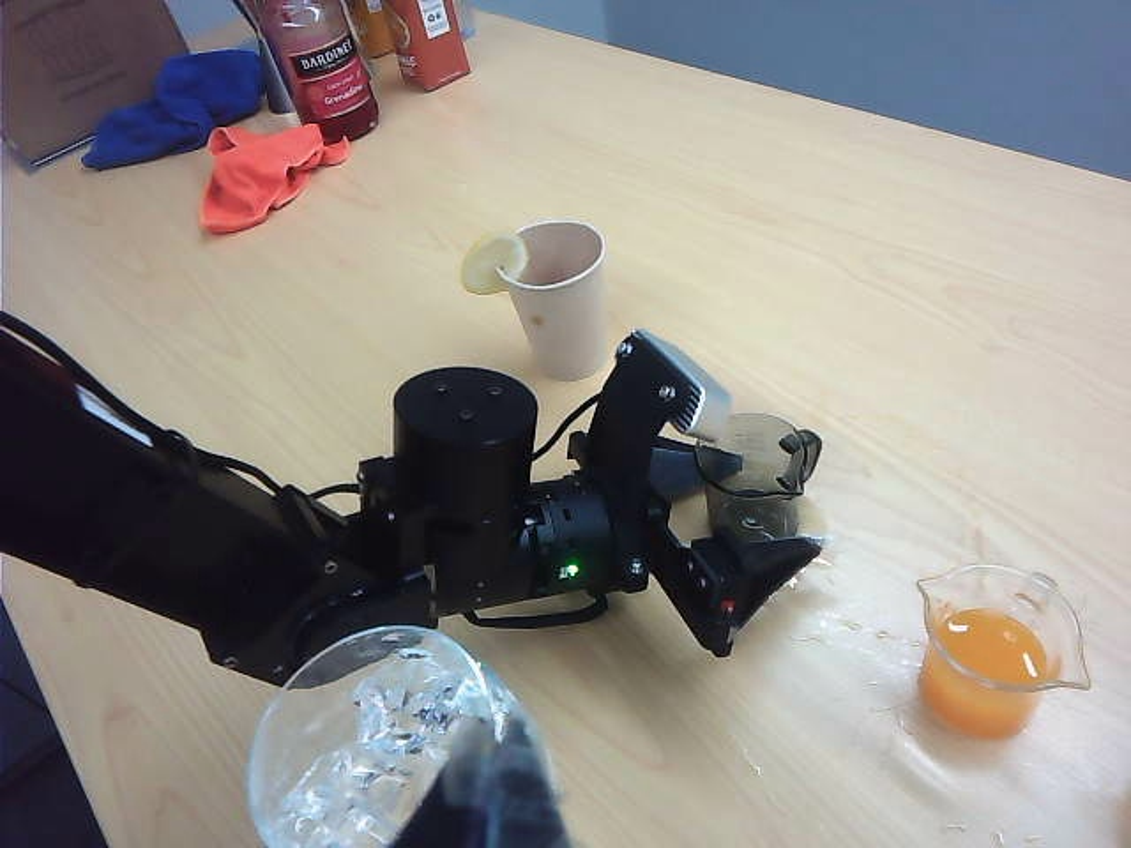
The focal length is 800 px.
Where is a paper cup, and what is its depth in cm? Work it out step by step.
Pixel: (557, 295)
Endpoints: (550, 221), (558, 378)
Span in pixels = √((558 - 550)² + (378 - 221)²) = 157 px
Actual span ≈ 10.8 cm
Depth = focal length · actual span / span in pixels = 800 · 10.8 / 157 = 55.0 cm
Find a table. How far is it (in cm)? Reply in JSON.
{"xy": [849, 617], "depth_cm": 41.7}
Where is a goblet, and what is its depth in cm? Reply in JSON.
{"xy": [356, 742], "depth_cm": 22.6}
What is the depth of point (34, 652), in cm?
49.0
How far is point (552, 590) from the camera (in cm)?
38.3
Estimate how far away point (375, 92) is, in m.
0.988
